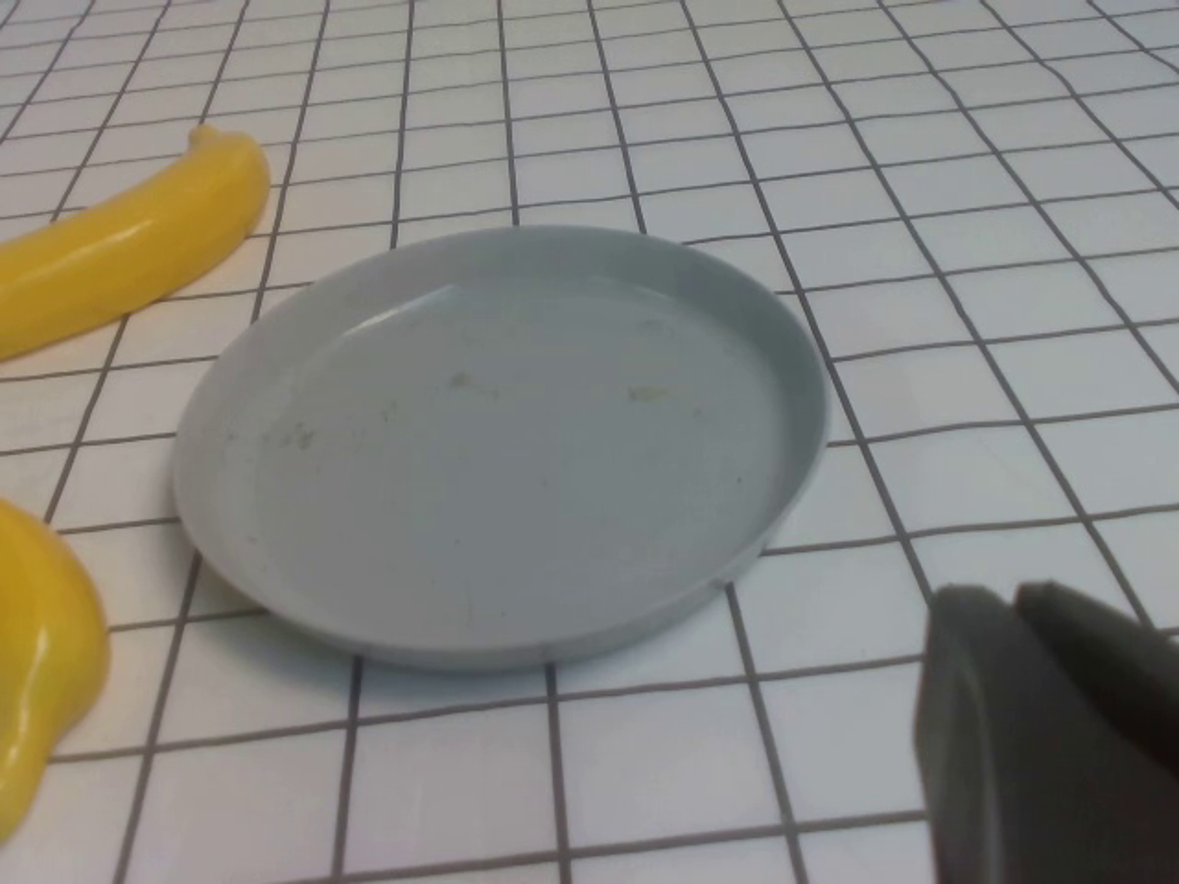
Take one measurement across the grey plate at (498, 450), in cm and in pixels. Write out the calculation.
Actual size ≈ 18.1 cm
Opposite edges: (177, 448), (822, 448)
Size in pixels = 822 - 177 = 645 px
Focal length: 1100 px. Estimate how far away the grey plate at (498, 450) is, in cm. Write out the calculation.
Distance from the camera = focal length × actual size / size in pixels = 1100 × 18.1 / 645 = 30.9 cm
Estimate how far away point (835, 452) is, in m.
0.32
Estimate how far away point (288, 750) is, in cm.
25.9
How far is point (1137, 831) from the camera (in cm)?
7.3
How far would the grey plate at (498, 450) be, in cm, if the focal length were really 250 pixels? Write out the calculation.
Distance from the camera = focal length × actual size / size in pixels = 250 × 18.1 / 645 = 7.0 cm
